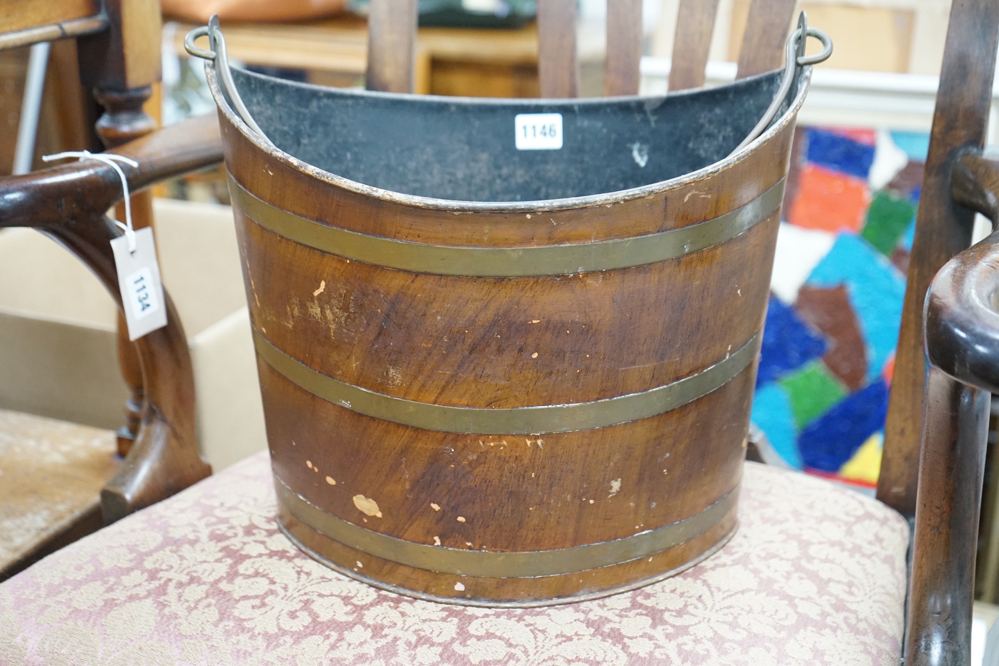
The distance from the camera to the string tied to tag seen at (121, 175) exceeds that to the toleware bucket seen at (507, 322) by 13 centimeters.
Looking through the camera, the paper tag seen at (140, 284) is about 89 centimeters away.
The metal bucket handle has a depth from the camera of 84 centimeters.
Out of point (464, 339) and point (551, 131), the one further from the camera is point (551, 131).
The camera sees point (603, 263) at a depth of 72 centimeters.
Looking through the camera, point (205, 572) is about 82 centimeters away.
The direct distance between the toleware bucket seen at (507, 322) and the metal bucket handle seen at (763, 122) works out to 22 centimeters.
